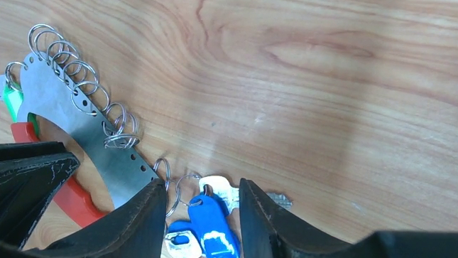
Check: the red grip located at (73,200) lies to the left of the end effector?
Yes

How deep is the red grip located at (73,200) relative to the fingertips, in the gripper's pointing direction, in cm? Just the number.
3.1

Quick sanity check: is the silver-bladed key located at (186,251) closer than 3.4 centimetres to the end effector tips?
No

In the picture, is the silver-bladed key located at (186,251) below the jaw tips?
Yes

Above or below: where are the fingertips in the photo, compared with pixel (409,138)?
Below

